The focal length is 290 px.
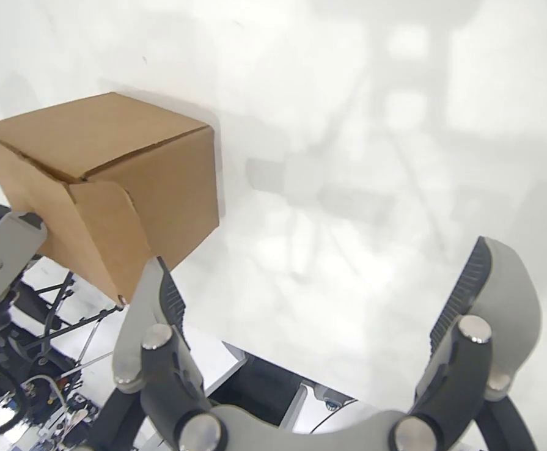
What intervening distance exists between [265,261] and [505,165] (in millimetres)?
148

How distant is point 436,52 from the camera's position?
0.10 meters

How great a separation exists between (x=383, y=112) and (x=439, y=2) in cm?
4.1

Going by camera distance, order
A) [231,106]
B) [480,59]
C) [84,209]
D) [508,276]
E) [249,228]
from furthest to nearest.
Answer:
[249,228], [231,106], [84,209], [480,59], [508,276]

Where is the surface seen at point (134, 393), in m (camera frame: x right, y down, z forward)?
(-0.038, 0.046, 0.080)

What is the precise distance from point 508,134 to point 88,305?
272.2 cm

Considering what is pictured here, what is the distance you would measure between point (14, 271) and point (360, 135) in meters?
0.18

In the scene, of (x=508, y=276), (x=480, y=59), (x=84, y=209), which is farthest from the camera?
(x=84, y=209)

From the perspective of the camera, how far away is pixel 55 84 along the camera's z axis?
21.2 centimetres

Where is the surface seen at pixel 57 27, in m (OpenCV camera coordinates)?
(-0.132, -0.121, 0.184)

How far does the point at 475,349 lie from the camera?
0.194 ft

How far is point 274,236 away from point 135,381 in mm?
126

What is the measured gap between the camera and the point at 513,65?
95mm

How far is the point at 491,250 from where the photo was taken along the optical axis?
0.251 feet

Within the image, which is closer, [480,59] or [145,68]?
[480,59]

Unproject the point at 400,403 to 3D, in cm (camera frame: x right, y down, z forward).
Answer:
(11.0, 15.2, 23.1)

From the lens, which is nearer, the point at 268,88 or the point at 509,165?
the point at 509,165

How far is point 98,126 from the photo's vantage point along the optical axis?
149mm

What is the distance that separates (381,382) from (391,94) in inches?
8.53

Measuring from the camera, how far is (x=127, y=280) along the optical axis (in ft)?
0.50

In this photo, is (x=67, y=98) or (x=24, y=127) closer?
(x=24, y=127)

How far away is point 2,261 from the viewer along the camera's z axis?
0.14 meters

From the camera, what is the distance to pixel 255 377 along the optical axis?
757 millimetres
